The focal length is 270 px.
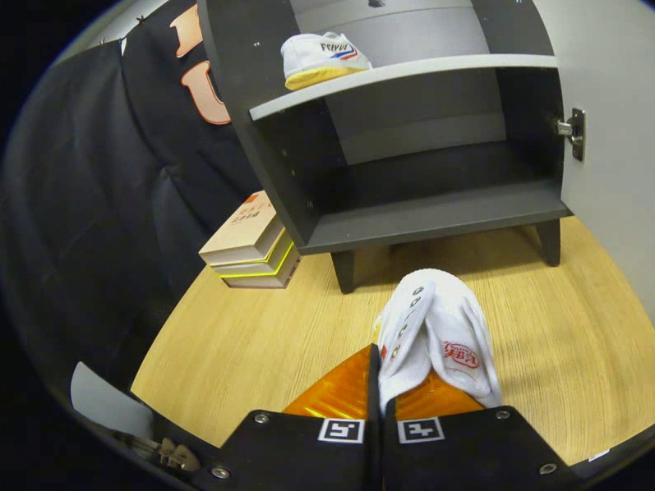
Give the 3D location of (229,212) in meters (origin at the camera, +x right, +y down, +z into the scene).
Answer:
(-0.353, -0.131, 0.914)

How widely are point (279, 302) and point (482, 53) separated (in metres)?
0.638

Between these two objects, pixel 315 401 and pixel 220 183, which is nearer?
pixel 315 401

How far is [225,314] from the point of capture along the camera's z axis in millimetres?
473

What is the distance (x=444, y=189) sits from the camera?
0.344 meters

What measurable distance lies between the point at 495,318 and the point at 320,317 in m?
0.243

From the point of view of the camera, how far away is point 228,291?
1.758 ft

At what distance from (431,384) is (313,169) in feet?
1.194

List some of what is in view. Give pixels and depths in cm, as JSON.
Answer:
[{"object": "hinge", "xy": [574, 133], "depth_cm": 14.4}, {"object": "shoe cabinet", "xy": [270, 95], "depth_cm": 28.3}, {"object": "wooden floor", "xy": [583, 341], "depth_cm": 17.4}]

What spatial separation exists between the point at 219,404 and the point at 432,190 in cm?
48.1

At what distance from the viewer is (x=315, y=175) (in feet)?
1.309

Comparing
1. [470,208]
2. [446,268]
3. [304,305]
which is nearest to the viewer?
[470,208]

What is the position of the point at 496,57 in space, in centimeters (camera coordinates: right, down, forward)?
(13.9, -19.5, 14.5)

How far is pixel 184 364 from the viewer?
1.302 ft

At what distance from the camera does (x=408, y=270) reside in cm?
38.8

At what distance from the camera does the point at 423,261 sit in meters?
0.389

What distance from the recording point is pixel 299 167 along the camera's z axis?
1.156 ft

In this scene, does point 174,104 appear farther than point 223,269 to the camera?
Yes
